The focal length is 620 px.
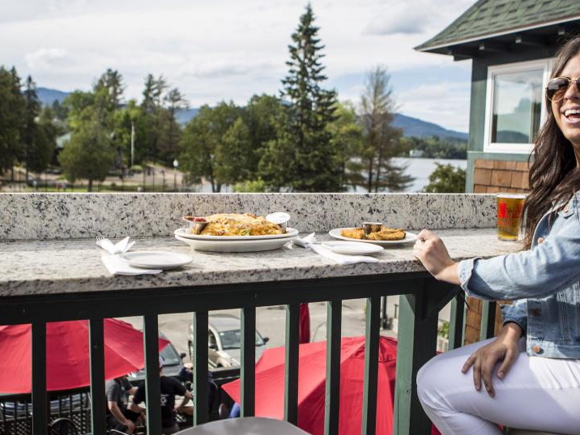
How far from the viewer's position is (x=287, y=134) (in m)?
52.4

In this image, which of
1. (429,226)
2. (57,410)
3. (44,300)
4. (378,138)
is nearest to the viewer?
(44,300)

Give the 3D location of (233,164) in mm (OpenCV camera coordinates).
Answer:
(-6924, -6500, 76506)

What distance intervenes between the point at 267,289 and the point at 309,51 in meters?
50.8

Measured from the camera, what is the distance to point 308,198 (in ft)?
7.98

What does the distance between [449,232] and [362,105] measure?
6056cm

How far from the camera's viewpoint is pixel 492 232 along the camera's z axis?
2.51 m

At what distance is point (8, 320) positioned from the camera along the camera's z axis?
1.53 meters

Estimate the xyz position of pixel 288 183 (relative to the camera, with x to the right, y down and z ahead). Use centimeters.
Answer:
(-9, -296, 5367)

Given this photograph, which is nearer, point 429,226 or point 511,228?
point 511,228

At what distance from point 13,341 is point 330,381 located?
5477 mm

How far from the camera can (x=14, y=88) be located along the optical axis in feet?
238

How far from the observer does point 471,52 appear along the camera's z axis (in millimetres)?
10901

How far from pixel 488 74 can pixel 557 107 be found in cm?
972

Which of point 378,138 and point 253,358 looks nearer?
point 253,358

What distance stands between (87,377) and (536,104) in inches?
303

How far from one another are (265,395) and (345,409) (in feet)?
3.50

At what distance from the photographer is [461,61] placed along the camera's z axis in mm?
11310

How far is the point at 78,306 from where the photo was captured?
5.13 ft

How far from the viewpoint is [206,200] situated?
2.29m

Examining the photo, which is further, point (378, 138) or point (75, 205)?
point (378, 138)

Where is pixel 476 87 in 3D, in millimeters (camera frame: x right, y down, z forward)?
(3326, -2322, 10880)

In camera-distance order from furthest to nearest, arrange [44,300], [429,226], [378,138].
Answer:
[378,138], [429,226], [44,300]
